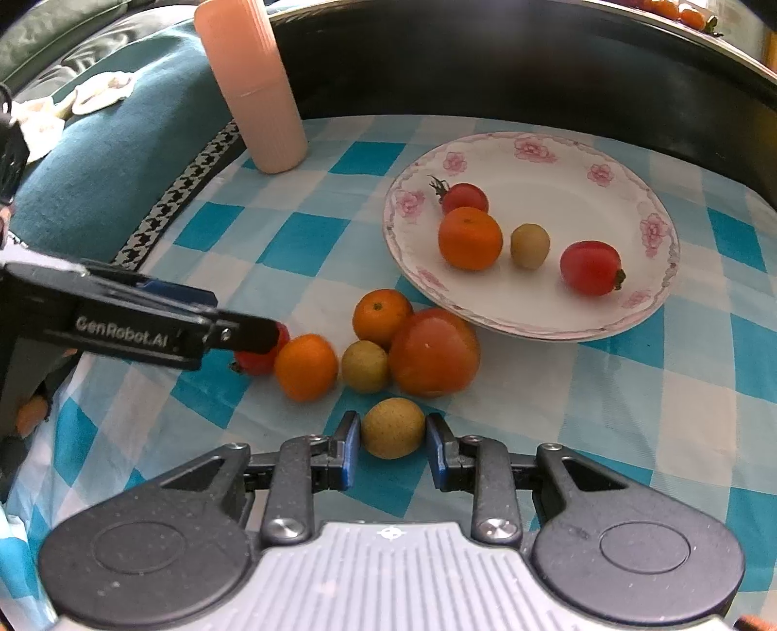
Would the yellow-green fruit at (393, 427) need a longer hook than the pink tumbler to pull it in to the camera?
a) yes b) no
b
Is the small green fruit at (529, 245)'s pixel column index in the image higher than the greenish fruit at (364, 365)'s?
a) yes b) no
a
When adding a border on one side to centre the floral plate at (558, 160), which side gets the border, right or left?
a) left b) right
b
Pushing it away from the image centre, which direction does the small green fruit at (529, 245) go: right or left?
a) right b) left
a
If the yellow-green fruit at (393, 427) and the pink tumbler got mixed up and traded places, where would the yellow-green fruit at (393, 427) sit relative to the pink tumbler afterward, left or right?
a) right b) left
b
Poking the pink tumbler so it drifts away from the stemmed small tomato at (463, 197): left or right side, as the camera sees it?
a) left b) right
b
